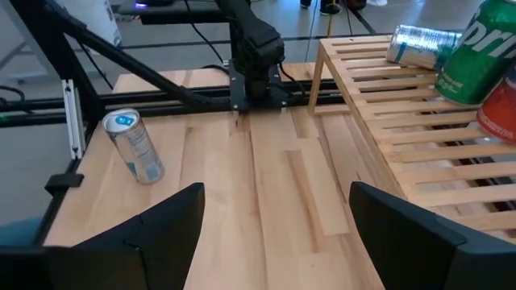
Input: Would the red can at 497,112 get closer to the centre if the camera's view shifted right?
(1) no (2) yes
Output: (2) yes
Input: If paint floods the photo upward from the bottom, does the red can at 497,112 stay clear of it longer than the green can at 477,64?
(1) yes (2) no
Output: (2) no
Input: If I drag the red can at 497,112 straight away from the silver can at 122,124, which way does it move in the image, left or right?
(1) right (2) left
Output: (1) right
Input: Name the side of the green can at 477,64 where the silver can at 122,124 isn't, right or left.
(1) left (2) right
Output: (2) right
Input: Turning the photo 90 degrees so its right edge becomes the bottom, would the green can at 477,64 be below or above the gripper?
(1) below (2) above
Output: (1) below
